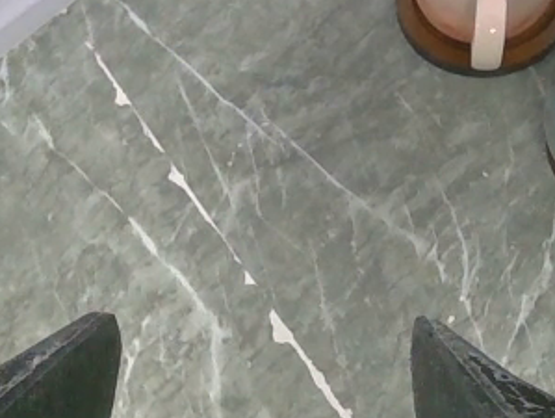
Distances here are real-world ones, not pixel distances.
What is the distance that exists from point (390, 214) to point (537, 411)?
1.108ft

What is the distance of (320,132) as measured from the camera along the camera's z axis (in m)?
0.453

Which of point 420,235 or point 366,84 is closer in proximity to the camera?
point 420,235

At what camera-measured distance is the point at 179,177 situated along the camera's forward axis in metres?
0.466

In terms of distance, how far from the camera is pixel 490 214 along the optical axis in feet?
1.356

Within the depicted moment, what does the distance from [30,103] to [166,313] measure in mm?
185

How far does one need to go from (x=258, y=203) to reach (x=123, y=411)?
0.486 feet

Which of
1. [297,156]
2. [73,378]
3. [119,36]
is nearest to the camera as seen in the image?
[73,378]

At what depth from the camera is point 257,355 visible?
0.419 meters

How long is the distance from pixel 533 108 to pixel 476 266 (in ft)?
0.331

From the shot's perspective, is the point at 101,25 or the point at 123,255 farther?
the point at 101,25

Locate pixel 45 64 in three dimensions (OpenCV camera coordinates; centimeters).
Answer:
(-16.2, -10.1, 51.7)

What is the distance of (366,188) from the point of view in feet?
1.427

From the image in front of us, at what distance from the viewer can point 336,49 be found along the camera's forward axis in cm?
46.9

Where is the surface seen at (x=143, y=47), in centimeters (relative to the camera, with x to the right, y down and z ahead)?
(-9.1, -11.0, 50.3)

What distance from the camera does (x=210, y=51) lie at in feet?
1.606

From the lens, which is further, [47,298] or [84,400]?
[47,298]

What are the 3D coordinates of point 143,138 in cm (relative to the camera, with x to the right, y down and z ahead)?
(-8.7, -4.6, 48.1)

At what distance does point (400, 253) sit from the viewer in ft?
1.372

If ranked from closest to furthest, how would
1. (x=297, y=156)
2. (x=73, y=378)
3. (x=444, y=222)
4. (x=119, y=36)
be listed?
(x=73, y=378), (x=444, y=222), (x=297, y=156), (x=119, y=36)

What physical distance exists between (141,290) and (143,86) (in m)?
0.140

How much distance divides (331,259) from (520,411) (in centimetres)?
33.6

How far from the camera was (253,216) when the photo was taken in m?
0.446
